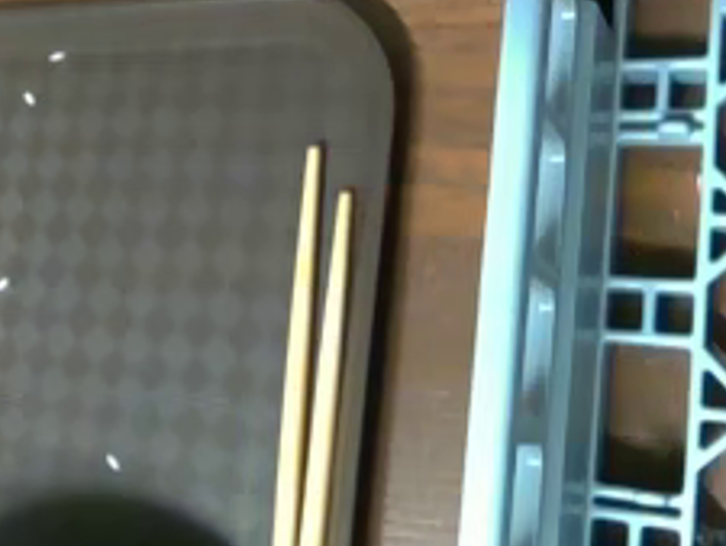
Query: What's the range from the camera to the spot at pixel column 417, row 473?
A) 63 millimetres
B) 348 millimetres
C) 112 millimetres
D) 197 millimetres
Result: B)
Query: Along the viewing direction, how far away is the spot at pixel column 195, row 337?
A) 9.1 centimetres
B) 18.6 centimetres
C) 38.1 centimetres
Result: C)
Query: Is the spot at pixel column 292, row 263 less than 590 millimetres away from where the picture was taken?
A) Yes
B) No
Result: A)
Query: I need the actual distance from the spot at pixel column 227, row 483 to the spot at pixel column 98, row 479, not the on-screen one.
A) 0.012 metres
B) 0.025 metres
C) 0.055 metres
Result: C)
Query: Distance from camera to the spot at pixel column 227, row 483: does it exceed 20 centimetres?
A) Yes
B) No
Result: A)
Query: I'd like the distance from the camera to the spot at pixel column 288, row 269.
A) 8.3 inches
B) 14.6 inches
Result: B)
